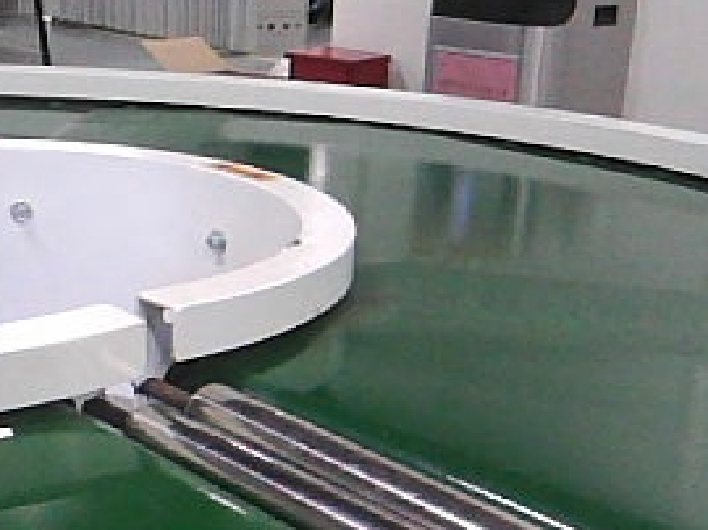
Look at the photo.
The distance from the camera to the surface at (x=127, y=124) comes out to 154.8 cm.
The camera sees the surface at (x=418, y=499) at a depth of 59.0 cm.
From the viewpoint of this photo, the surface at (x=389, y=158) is 142.5 cm away.
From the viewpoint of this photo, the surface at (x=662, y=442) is 67.8 cm away.
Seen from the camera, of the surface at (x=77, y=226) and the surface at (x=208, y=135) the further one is the surface at (x=208, y=135).
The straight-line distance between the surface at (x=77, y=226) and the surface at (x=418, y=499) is 63.9 cm.
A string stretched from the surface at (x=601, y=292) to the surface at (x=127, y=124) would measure 77.4 cm.
